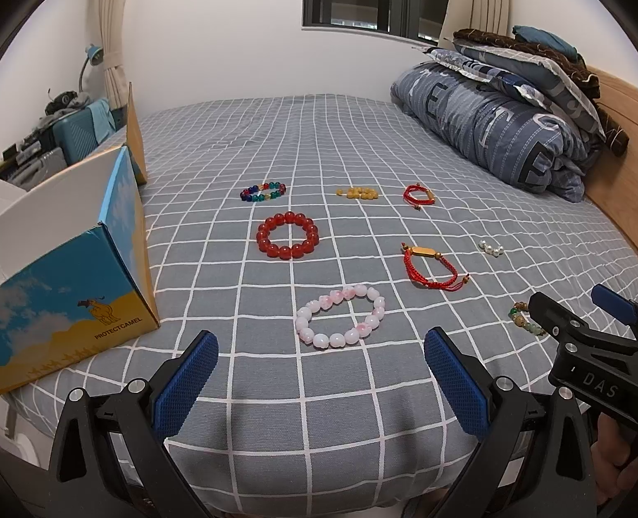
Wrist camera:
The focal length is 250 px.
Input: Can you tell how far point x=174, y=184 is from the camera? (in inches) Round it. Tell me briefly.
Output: I'd say 16 inches.
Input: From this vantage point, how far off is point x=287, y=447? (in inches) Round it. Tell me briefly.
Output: 5 inches from the camera.
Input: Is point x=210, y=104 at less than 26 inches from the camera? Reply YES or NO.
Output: NO.
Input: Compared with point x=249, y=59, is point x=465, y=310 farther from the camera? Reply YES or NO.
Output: NO.
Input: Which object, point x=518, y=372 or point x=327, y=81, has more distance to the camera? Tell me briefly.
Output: I think point x=327, y=81.
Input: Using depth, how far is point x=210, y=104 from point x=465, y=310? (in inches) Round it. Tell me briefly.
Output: About 51 inches.
